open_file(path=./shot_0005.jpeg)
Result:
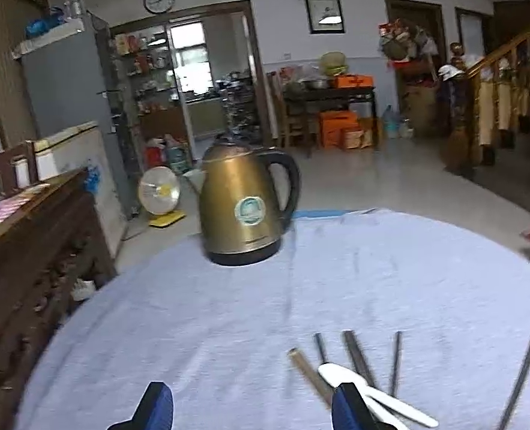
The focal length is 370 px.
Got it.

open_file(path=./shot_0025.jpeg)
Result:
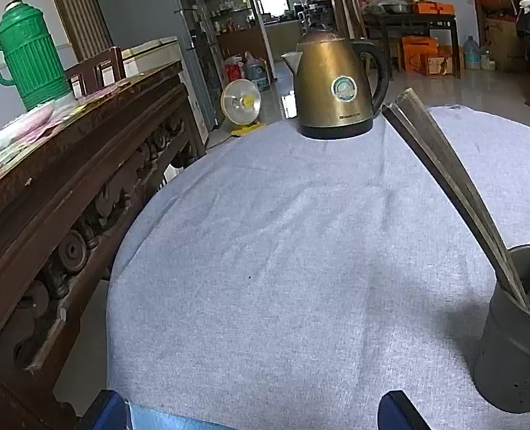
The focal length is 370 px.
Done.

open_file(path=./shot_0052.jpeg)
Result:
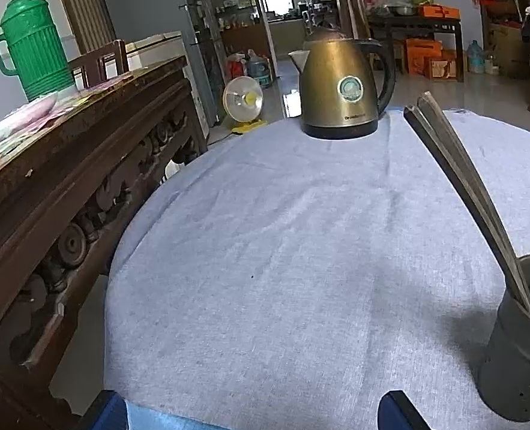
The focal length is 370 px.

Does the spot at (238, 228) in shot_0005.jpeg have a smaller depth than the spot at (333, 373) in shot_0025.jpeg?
no
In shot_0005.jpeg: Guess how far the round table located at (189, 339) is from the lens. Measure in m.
about 0.49 m
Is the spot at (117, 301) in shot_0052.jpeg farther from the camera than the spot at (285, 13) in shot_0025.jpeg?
no
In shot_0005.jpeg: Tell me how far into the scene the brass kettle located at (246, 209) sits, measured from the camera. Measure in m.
about 0.66 m
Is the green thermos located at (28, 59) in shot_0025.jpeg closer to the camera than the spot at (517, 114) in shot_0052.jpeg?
yes
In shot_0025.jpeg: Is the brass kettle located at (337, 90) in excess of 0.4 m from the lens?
yes
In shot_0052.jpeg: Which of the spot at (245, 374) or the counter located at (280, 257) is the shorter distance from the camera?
the spot at (245, 374)
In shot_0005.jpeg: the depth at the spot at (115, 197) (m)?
about 2.52 m
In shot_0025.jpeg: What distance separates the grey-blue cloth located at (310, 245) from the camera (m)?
about 0.43 m
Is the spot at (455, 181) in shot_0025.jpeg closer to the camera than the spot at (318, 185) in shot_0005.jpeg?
yes
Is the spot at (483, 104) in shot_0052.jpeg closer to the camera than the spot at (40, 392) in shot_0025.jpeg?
no
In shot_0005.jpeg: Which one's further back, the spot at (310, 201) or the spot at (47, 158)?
the spot at (310, 201)
